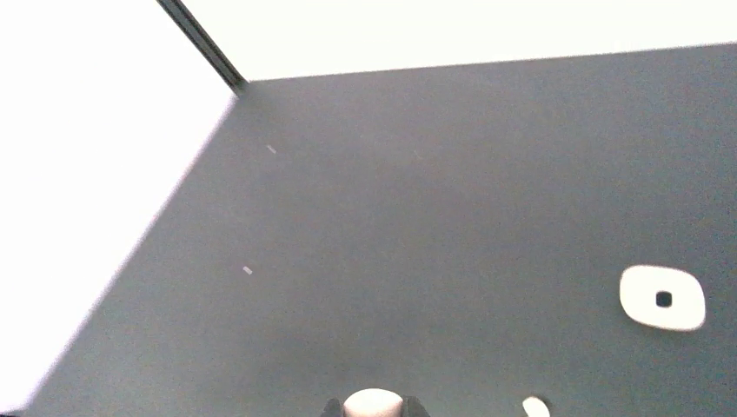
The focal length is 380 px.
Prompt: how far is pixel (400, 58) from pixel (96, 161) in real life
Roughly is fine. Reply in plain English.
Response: The distance separating pixel (96, 161) and pixel (400, 58) is roughly 55 centimetres.

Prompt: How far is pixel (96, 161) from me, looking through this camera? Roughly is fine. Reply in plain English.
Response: Pixel (96, 161) is at a depth of 64 centimetres.

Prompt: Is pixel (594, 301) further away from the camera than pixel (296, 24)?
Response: No

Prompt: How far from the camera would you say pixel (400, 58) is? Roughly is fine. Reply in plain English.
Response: Pixel (400, 58) has a depth from the camera of 63 centimetres.

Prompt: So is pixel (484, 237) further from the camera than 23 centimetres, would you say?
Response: Yes

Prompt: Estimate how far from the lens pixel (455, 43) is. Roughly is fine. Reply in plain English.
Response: Pixel (455, 43) appears at a camera distance of 57 centimetres.

